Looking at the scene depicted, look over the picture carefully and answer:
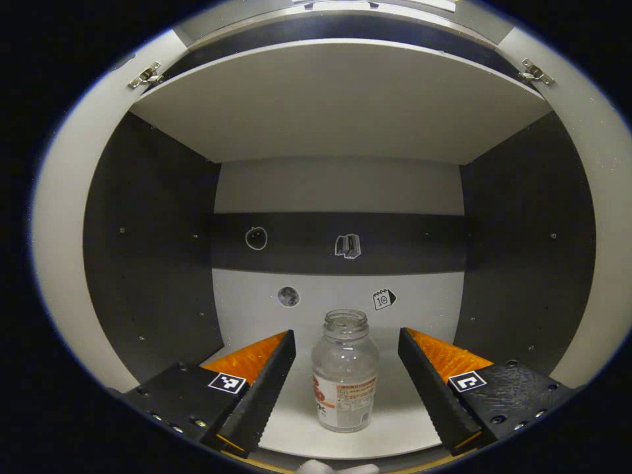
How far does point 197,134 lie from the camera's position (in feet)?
0.78

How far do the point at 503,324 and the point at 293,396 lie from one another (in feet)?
1.49

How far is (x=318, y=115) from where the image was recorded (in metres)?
0.22

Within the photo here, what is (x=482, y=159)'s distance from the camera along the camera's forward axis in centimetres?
24.4

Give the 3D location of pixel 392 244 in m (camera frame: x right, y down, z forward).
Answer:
(0.125, 0.014, 0.335)

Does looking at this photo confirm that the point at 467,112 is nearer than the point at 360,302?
Yes

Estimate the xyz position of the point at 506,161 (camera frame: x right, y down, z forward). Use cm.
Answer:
(25.1, -12.3, 18.3)

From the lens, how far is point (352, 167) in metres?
0.34

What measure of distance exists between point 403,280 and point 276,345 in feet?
0.88

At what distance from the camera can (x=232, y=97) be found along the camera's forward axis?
0.551 feet

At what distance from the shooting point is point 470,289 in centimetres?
28.8

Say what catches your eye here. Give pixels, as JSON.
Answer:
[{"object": "clear capless bottle", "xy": [344, 372]}]

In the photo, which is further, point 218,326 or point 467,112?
point 218,326

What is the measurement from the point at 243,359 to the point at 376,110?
0.948 feet

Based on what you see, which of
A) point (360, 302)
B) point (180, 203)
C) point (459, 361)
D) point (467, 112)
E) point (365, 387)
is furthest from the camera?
point (360, 302)

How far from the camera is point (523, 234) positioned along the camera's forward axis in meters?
0.17

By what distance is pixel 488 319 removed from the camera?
0.22m

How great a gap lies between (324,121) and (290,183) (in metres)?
0.14
